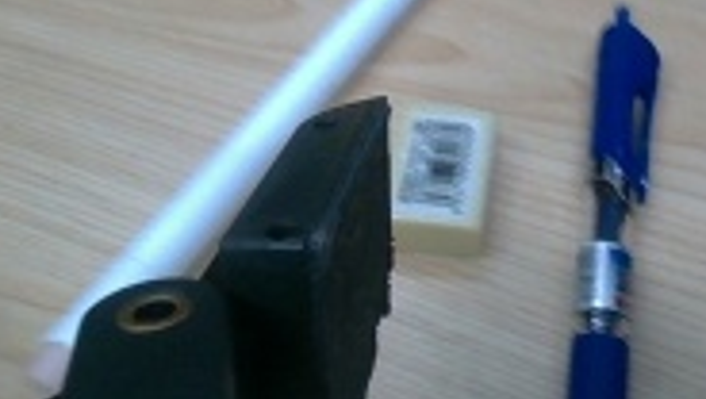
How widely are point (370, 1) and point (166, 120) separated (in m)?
0.059

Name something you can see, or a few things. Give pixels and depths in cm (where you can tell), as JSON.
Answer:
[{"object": "blue pen", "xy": [604, 281], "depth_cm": 16.4}, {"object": "small eraser", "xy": [443, 174], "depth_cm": 18.1}, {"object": "white stick", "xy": [262, 140]}]

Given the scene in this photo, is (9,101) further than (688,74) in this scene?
Yes

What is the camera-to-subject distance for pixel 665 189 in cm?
18.5

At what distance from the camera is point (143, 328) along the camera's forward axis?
0.072 metres

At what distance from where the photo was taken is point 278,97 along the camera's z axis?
20.1cm

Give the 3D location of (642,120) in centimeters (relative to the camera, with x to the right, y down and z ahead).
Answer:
(6.8, -1.8, 18.8)

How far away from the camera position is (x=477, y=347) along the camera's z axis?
0.562 ft

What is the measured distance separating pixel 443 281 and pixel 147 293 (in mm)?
111

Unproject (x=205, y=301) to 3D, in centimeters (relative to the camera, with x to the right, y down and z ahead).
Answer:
(-1.2, 0.8, 7.4)

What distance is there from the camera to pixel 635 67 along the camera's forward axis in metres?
0.193

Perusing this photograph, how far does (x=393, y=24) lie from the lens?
219 mm

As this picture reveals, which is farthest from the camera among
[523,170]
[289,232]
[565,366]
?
[523,170]

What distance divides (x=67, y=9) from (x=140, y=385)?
0.662 ft

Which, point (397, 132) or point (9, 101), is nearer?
point (397, 132)

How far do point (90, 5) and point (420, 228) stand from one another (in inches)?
4.93

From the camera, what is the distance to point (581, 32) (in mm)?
216

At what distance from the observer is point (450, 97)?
20.9 centimetres
